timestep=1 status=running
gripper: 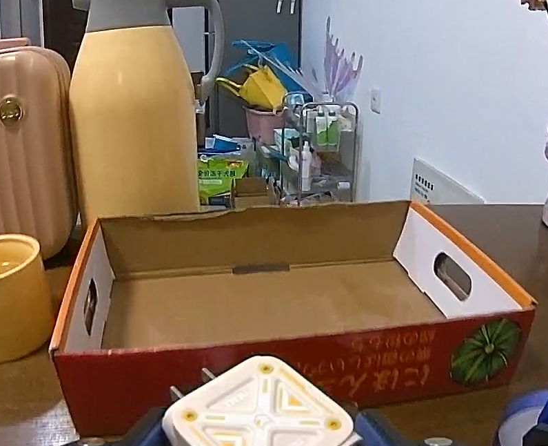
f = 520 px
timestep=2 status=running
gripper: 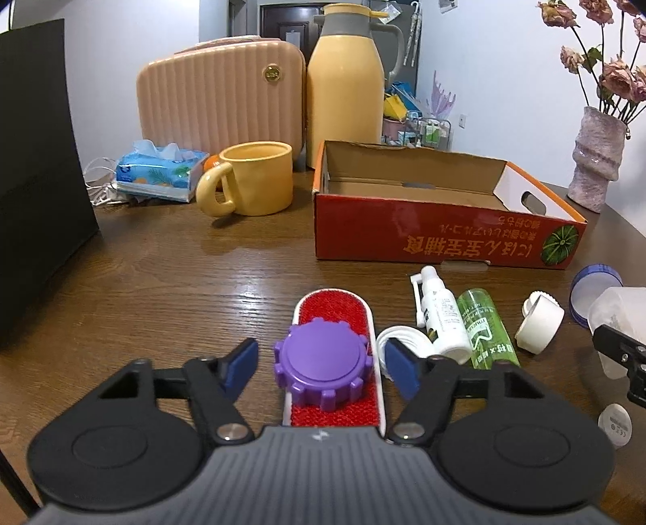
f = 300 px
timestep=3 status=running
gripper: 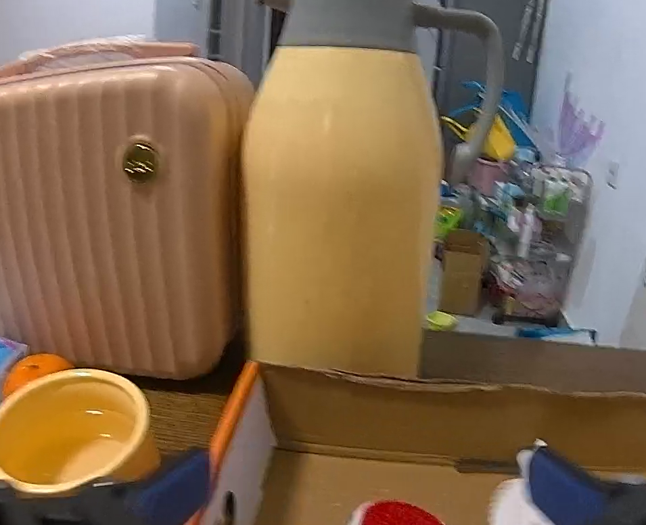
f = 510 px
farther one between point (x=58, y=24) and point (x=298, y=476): point (x=58, y=24)
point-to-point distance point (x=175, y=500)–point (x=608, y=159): 187.4 centimeters
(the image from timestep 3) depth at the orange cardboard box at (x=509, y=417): 29.0 centimeters
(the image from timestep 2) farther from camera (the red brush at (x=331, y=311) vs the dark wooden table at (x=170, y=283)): the dark wooden table
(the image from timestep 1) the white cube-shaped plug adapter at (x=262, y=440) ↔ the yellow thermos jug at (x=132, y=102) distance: 43.8 centimeters
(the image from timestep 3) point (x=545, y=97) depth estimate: 236.3 centimeters
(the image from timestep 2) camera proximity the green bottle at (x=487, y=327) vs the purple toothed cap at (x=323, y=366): the purple toothed cap
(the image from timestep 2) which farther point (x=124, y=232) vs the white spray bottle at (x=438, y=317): point (x=124, y=232)
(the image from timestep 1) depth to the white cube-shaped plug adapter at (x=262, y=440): 12.1 centimeters
